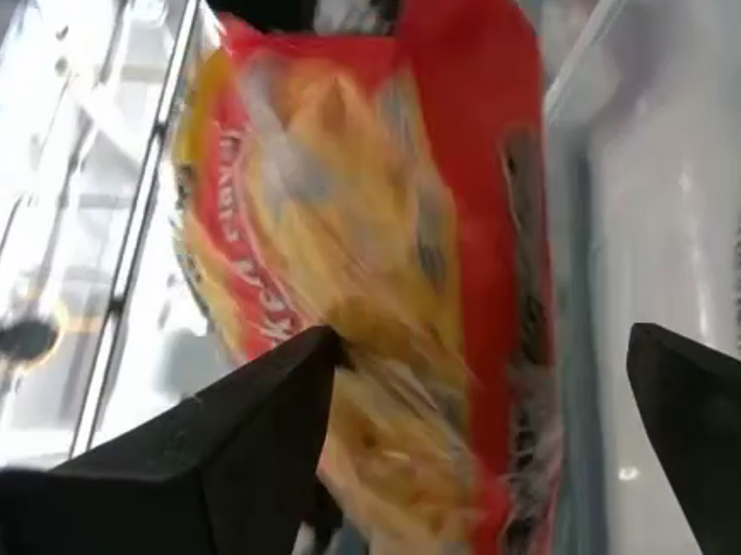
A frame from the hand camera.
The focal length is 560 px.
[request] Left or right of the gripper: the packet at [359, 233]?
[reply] Left.
